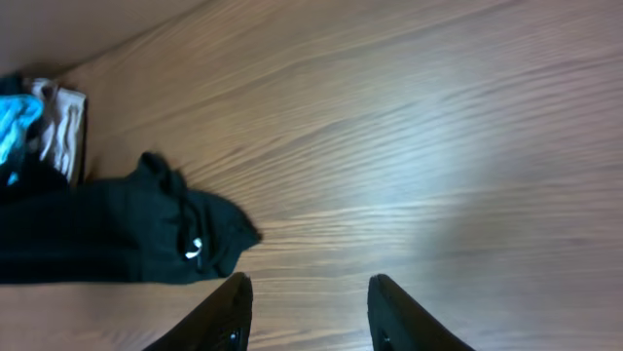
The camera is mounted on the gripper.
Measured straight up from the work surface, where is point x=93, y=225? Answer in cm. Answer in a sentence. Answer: Relative to the work surface, the height of point x=93, y=225 is 6.9cm.
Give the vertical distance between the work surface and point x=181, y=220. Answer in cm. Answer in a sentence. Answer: Measured up from the work surface, point x=181, y=220 is at 2.7cm.
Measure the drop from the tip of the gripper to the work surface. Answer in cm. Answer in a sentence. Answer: To bring its tips level with the work surface, the hand must descend 33.2cm.
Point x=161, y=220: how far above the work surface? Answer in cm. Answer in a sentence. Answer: Measured up from the work surface, point x=161, y=220 is at 2.7cm.
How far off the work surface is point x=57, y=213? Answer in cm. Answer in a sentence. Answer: Point x=57, y=213 is 10.4cm above the work surface.
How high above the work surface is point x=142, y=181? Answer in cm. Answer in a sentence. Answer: Measured up from the work surface, point x=142, y=181 is at 3.5cm.
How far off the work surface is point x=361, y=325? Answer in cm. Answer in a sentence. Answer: Point x=361, y=325 is 0.0cm above the work surface.
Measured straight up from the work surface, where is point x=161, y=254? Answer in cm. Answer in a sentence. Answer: Relative to the work surface, the height of point x=161, y=254 is 2.5cm.
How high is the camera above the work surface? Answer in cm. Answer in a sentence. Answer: The camera is 42.0cm above the work surface.
